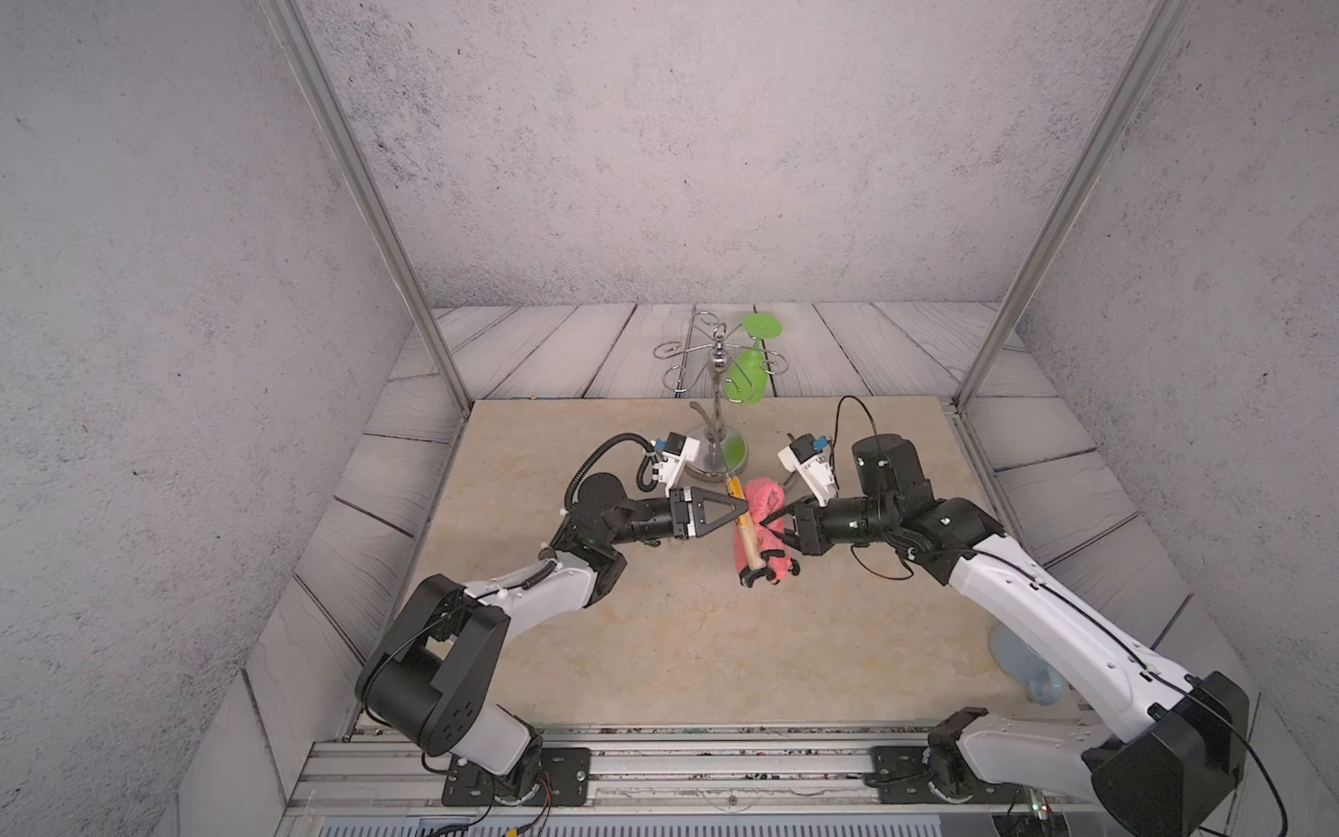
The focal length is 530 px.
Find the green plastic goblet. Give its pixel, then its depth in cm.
(750, 367), 100.5 cm
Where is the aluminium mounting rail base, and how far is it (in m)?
(537, 780), 0.735 m
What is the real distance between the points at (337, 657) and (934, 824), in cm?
90.6
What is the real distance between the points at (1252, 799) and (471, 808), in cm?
98.6
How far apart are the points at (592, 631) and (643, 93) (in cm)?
86.0
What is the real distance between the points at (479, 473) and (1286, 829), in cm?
116.1
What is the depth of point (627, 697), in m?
0.823
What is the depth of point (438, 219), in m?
0.941
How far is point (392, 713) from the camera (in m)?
0.444
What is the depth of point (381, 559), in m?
0.949
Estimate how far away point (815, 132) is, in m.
0.840
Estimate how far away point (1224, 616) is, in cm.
67.0
